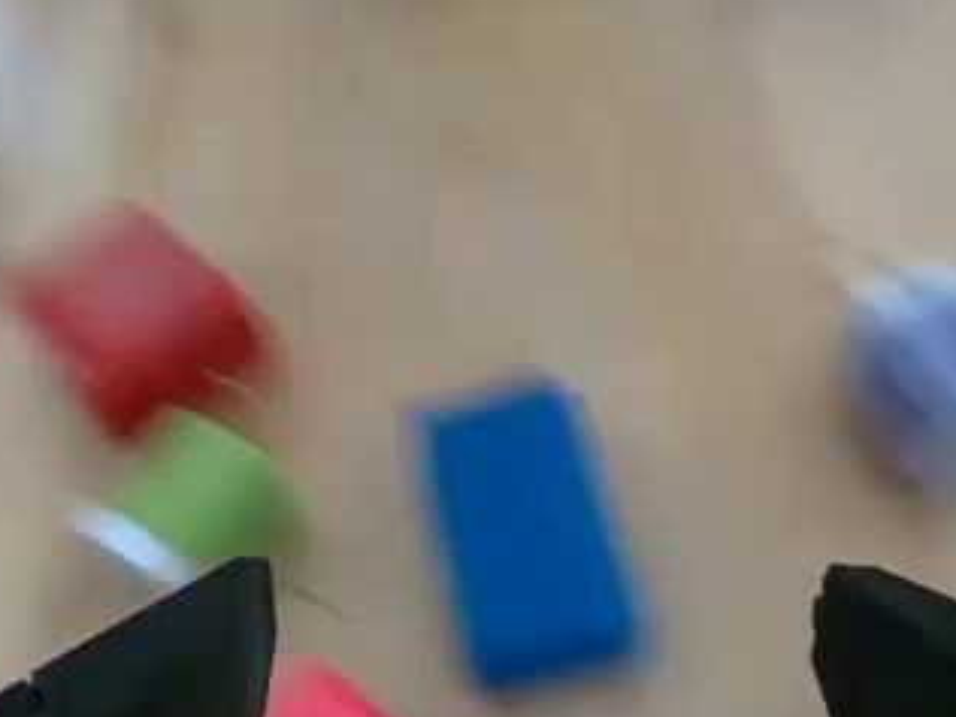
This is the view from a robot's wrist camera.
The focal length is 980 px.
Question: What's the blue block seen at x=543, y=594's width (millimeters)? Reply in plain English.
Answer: The real width of the blue block seen at x=543, y=594 is roughly 32 millimeters.

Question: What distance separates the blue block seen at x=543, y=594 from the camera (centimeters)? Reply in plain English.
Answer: Seen from the camera, the blue block seen at x=543, y=594 lies at a depth of 18.4 centimeters.

